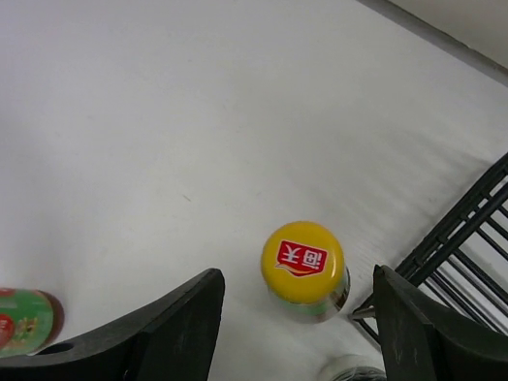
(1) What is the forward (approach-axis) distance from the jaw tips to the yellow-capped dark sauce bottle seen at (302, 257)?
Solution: About 0.5 centimeters
